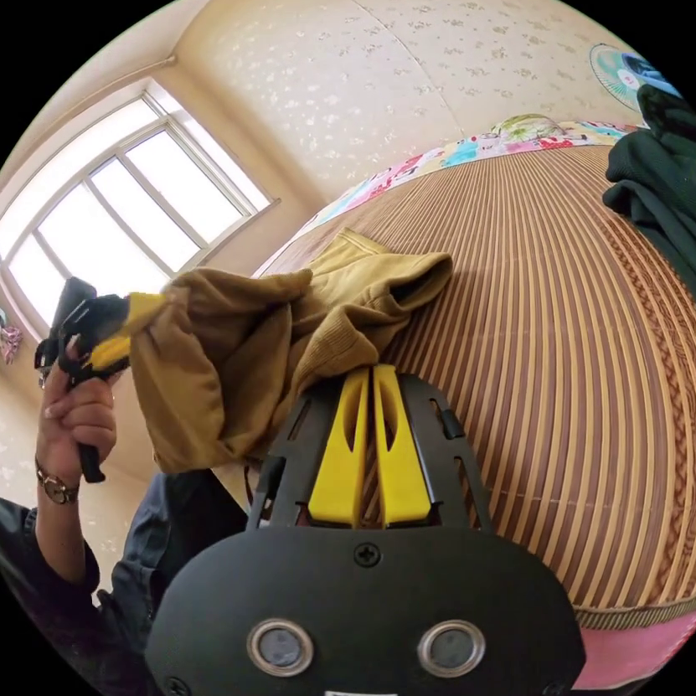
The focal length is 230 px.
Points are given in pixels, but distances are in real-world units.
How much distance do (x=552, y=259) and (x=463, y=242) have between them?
0.349 feet

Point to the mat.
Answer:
(568,366)

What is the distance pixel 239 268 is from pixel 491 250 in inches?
64.48

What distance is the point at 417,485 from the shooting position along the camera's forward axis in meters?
0.06

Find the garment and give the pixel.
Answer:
[241, 358]

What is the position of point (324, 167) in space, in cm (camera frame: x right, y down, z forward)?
(-19.9, -137.0, 149.4)

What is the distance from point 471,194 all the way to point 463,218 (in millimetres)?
115

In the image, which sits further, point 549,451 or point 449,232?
point 449,232

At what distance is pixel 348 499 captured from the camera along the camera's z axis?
0.06 metres

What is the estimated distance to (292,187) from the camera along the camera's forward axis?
170.2 cm

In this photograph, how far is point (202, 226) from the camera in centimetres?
146.8

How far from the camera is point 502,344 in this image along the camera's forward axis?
0.12m

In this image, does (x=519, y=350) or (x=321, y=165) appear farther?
(x=321, y=165)

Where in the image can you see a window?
(124, 207)

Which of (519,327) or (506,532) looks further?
(519,327)

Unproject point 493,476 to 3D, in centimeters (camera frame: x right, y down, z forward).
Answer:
(6.6, 5.7, 8.2)

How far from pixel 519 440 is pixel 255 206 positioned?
7.070 ft

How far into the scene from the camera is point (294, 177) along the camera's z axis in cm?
165.9

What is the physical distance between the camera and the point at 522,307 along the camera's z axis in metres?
0.13

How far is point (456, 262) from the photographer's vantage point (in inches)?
8.22
